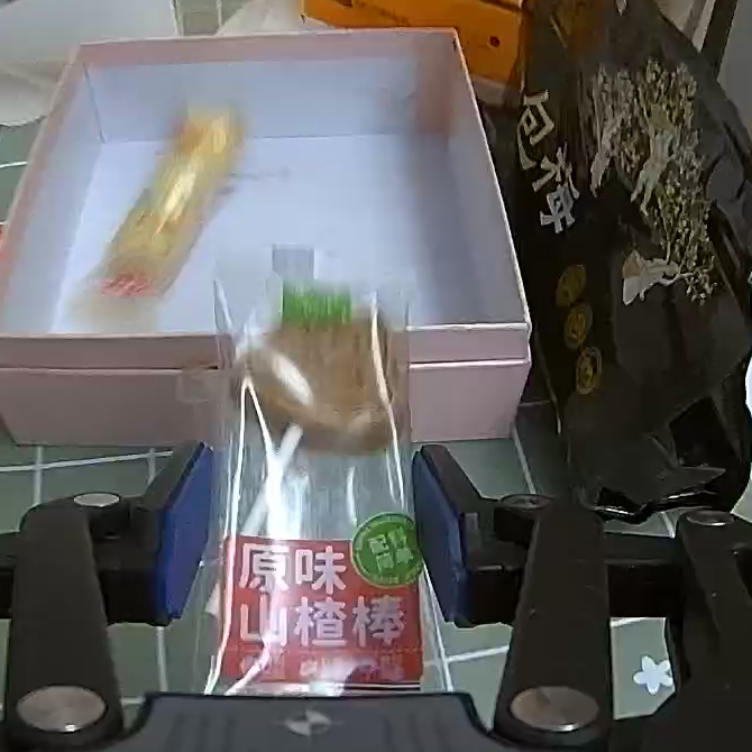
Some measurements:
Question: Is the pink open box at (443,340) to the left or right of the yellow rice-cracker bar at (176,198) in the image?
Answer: Right

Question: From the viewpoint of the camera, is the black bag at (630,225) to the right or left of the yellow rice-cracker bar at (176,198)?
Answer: Right

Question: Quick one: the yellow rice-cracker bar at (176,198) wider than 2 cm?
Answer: Yep

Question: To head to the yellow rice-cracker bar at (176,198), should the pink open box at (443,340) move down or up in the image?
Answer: Up

